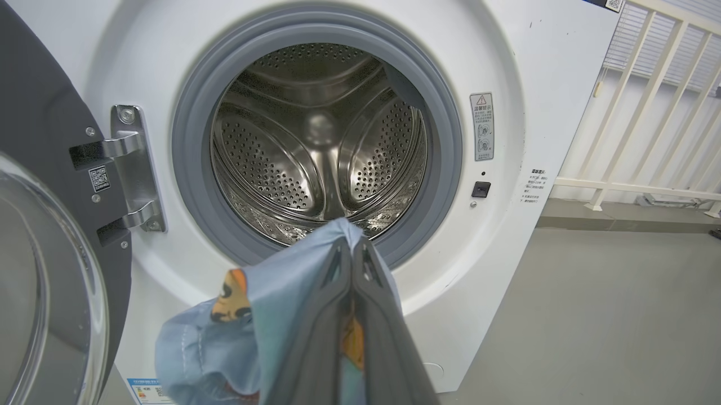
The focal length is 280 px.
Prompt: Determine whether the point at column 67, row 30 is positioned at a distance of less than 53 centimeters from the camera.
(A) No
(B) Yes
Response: (B) Yes

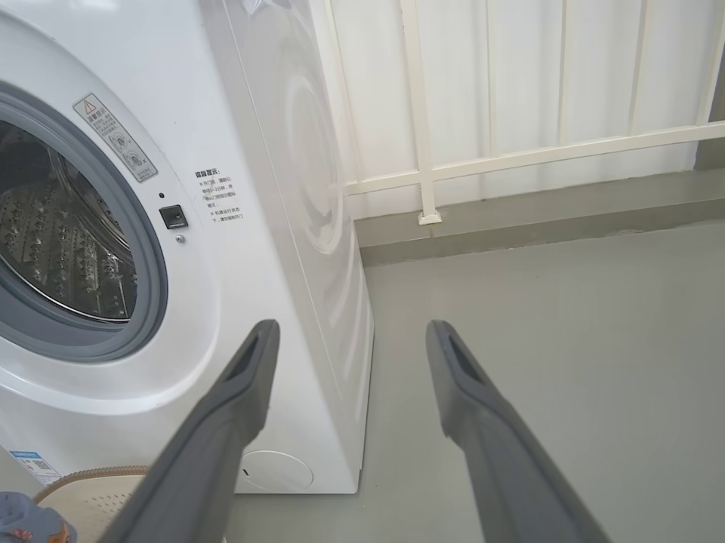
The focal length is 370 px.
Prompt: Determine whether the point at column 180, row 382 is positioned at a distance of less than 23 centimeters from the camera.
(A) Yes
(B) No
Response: (B) No

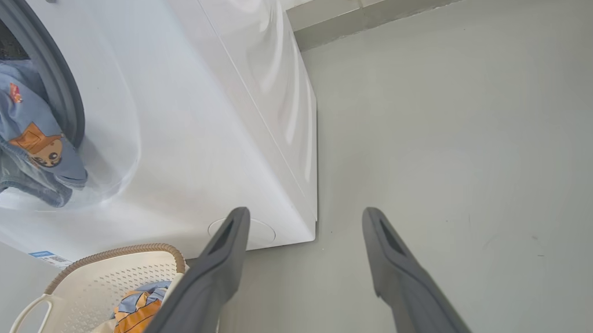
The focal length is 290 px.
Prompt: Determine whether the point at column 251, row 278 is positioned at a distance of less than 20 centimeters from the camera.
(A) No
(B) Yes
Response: (A) No

